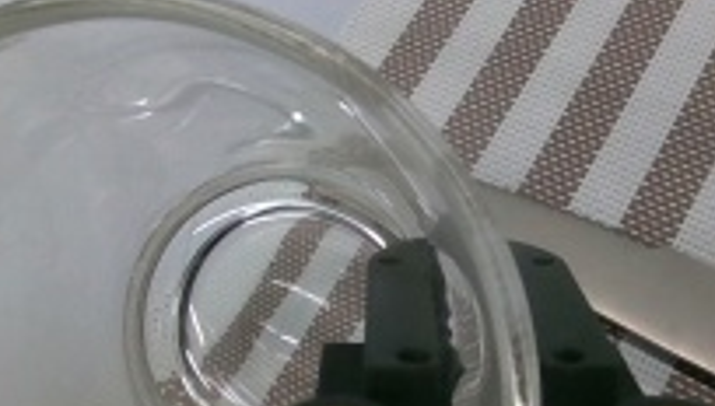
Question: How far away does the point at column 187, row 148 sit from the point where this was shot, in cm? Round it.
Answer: Its depth is about 17 centimeters.

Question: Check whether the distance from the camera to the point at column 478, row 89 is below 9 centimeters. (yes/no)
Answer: No

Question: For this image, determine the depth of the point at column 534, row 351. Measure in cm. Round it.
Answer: That's 8 centimeters.

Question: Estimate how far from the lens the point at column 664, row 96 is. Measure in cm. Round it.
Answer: It's about 17 centimeters away.

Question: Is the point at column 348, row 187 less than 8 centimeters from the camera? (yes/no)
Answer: No

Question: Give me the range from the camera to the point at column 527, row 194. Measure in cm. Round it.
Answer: It's roughly 17 centimeters from the lens.

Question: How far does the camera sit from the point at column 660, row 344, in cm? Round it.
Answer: It's about 15 centimeters away.

